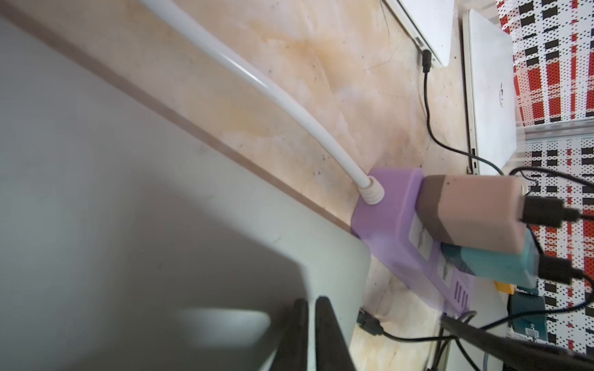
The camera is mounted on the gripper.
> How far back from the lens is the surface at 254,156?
10.1 cm
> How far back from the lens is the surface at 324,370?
6.2 cm
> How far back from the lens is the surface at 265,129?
10.4 cm
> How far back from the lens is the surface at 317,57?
12.3 cm
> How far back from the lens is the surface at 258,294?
8.9 cm
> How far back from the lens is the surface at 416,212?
13.3 cm
